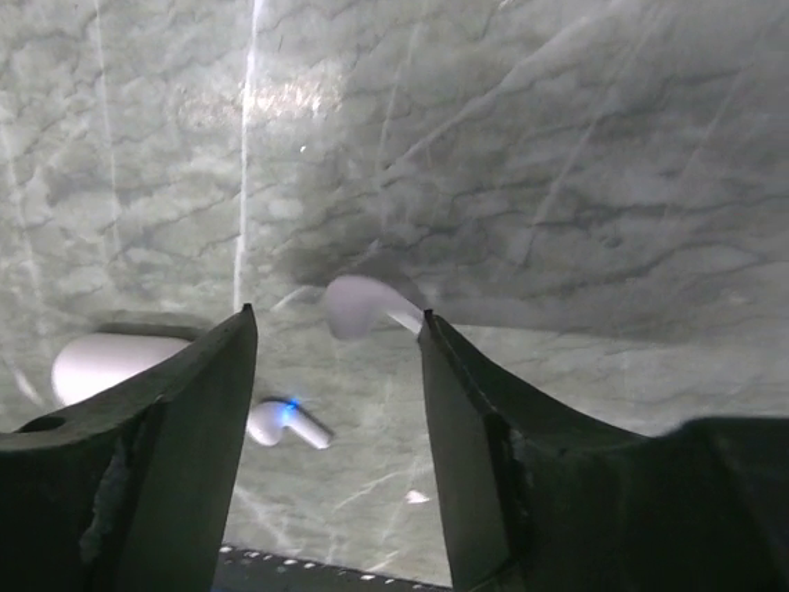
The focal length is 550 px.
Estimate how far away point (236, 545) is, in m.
0.287
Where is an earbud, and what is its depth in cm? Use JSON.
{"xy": [356, 300], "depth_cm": 15.9}
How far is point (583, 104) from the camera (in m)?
0.111
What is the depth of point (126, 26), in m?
0.128
